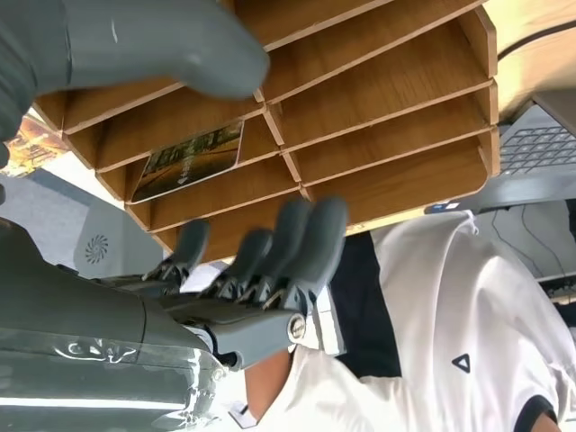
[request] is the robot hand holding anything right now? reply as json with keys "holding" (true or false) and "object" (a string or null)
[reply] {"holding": false, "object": null}
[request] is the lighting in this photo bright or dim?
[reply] bright
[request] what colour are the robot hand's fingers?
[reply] dark grey
[request] How far into the scene is the surface at (x=103, y=94), counting from the camera?
[reply] 18.1 cm
